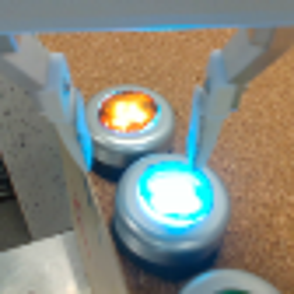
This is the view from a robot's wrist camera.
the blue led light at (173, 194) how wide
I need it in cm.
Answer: 4.2 centimeters.
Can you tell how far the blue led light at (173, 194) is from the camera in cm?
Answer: 20.6 centimeters.
